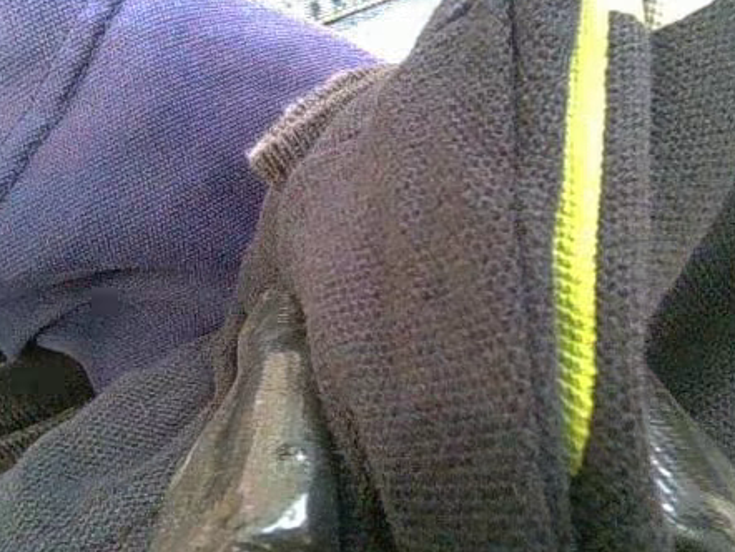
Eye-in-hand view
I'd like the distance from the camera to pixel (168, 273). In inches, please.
5.4
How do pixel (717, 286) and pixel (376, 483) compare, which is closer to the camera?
pixel (376, 483)
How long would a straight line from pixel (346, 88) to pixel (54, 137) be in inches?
2.5
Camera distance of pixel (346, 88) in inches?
3.8
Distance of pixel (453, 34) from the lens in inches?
2.5
